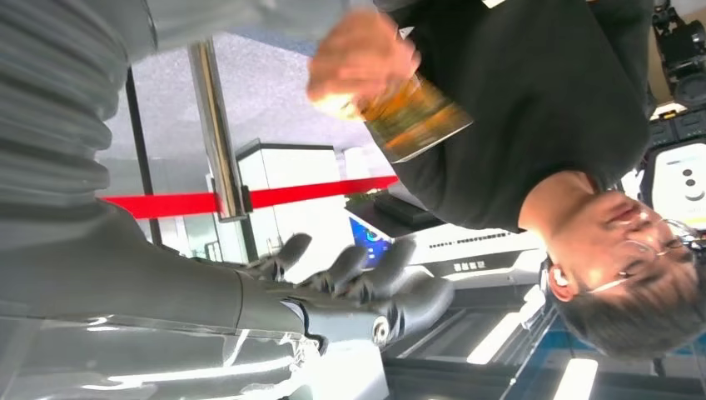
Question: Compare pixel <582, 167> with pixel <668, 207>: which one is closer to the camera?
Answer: Pixel <582, 167>

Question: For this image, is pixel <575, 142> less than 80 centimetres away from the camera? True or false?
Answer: True

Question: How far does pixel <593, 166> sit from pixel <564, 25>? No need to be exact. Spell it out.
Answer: Twenty-two centimetres

